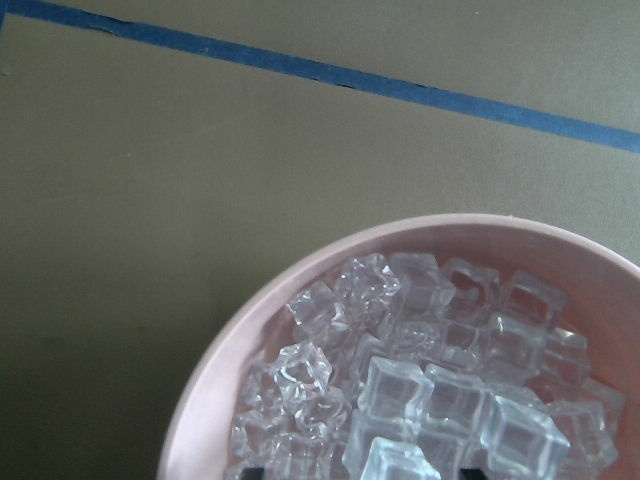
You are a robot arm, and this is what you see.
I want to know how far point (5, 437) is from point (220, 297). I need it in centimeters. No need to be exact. 14 centimetres
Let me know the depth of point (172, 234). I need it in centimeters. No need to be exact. 25 centimetres
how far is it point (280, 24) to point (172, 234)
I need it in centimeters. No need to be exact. 13 centimetres
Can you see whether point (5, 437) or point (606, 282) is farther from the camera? point (5, 437)
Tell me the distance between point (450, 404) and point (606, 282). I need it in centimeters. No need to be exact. 8 centimetres
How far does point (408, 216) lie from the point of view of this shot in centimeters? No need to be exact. 25 centimetres
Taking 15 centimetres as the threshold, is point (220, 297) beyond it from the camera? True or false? true
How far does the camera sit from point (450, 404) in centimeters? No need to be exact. 19 centimetres
